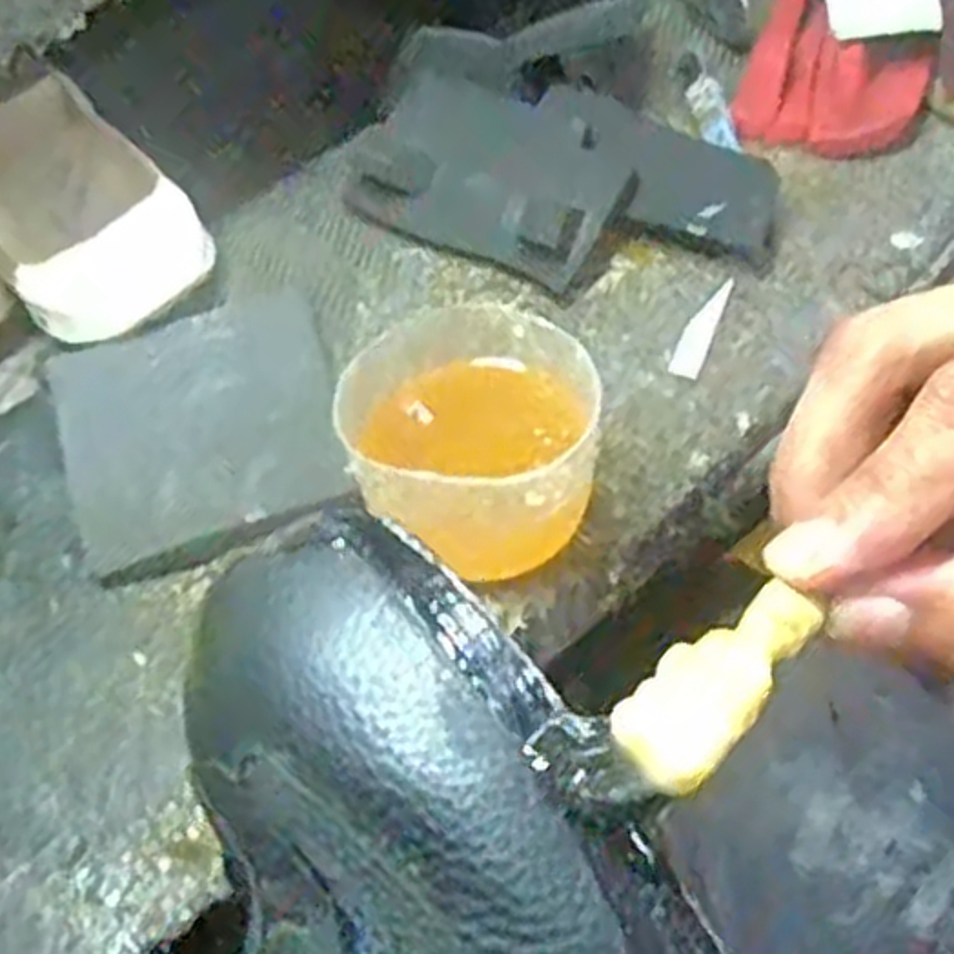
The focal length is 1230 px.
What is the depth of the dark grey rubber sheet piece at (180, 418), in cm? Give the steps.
Opposite edges: (62, 463), (335, 377)
Real size ≈ 12.4 cm
Size in the image = √((335 − 62)² + (463 − 377)²) = 286 px
Distance = focal length × real size / size in the image = 1230 × 12.4 / 286 = 53.3 cm
